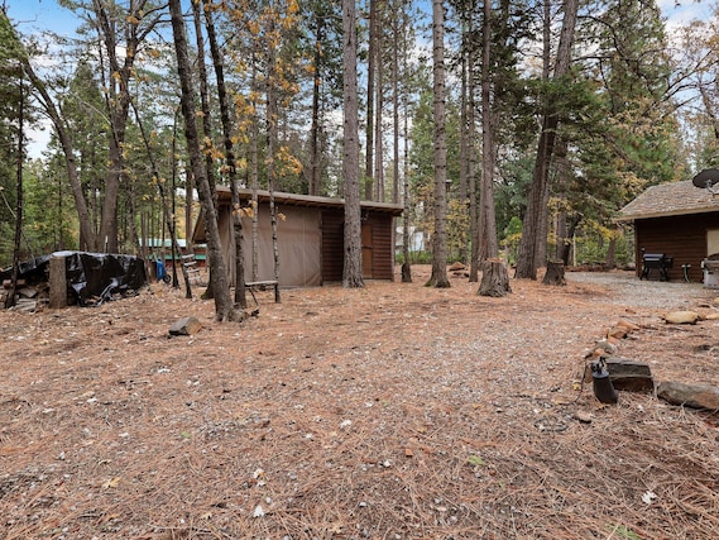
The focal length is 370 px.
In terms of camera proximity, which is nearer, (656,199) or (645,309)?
(645,309)

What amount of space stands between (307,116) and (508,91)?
9.42 metres

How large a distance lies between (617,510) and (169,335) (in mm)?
4774

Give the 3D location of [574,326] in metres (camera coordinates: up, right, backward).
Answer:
(-0.69, 2.61, -4.54)

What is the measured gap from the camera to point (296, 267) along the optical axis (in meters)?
11.1

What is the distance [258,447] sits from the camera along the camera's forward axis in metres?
2.07

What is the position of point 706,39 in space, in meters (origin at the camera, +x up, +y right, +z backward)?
(6.98, 10.53, -11.40)

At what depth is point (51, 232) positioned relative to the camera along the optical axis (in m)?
23.4

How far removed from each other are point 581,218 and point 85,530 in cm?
1917

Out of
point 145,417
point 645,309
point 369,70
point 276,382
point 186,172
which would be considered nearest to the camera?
point 145,417

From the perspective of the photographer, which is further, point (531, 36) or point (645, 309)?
point (531, 36)

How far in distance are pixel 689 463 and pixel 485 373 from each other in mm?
1348

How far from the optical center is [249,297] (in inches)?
328

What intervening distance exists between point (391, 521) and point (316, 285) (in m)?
10.1

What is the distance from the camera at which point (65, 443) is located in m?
2.18

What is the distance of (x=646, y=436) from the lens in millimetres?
1981

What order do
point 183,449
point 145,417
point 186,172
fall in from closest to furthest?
point 183,449 < point 145,417 < point 186,172

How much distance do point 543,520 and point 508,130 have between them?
13019mm

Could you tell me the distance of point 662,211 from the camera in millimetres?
13323

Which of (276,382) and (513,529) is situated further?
(276,382)

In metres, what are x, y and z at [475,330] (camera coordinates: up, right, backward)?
(-0.73, 1.39, -4.45)

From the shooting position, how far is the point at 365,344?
4037mm

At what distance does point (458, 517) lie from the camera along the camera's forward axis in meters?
1.51
